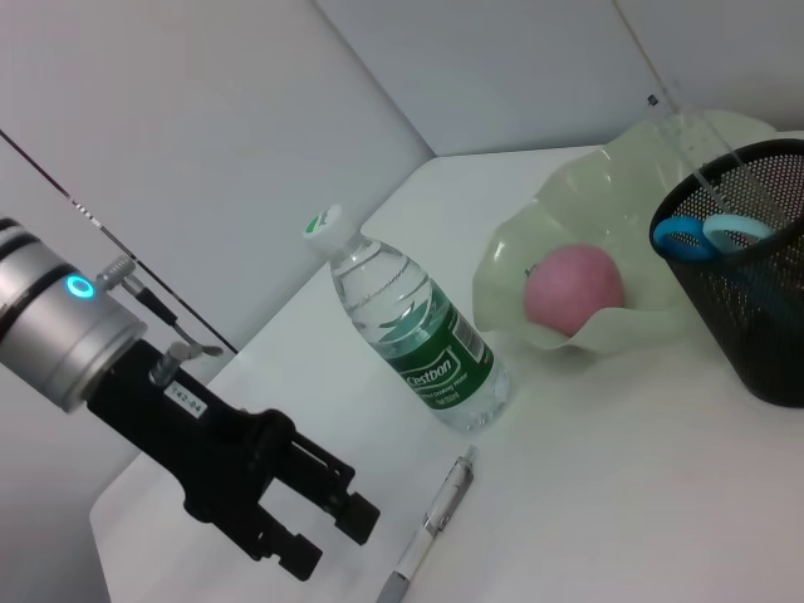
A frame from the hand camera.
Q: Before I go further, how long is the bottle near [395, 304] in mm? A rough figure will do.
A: 181 millimeters
